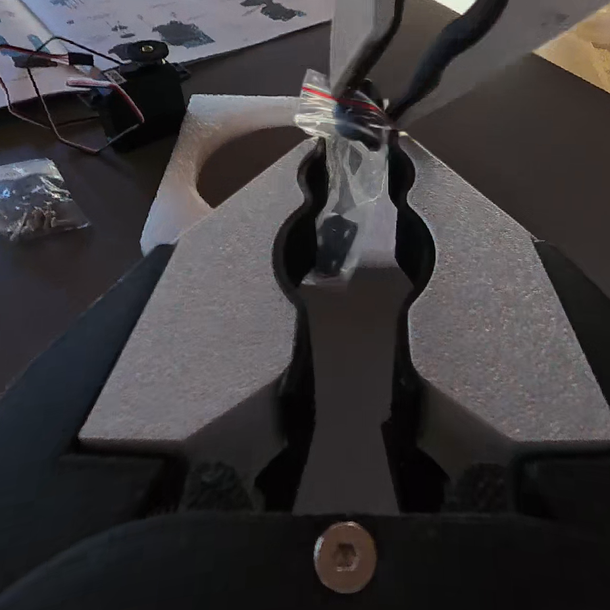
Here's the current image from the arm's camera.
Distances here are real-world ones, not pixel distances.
[request] Please compute the straight-line distance between the spot at (426, 502) and the spot at (433, 33).
[reply] My estimate is 33.9 cm.
[request] Give the depth of the spot at (272, 256) relative to the camera.
[reply] Roughly 9.4 cm.
[request] I'd like the distance from the camera to the spot at (505, 460).
[reply] Somewhere near 6.6 cm.
[request] Tell me: the spot at (426, 502) or the spot at (170, 112), which is nearer the camera?
[reply] Closer: the spot at (426, 502)
